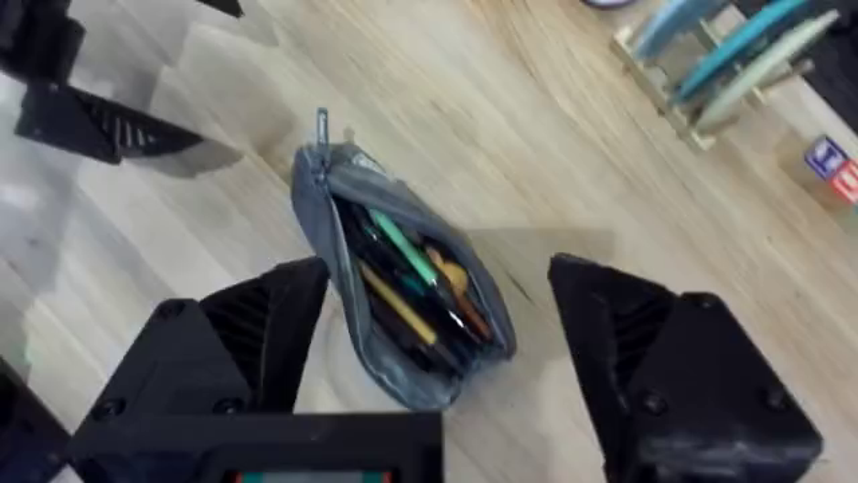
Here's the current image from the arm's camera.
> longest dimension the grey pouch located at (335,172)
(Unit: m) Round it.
0.22 m
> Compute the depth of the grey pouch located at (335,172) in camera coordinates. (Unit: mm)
349 mm
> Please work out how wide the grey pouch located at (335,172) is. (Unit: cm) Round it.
10 cm
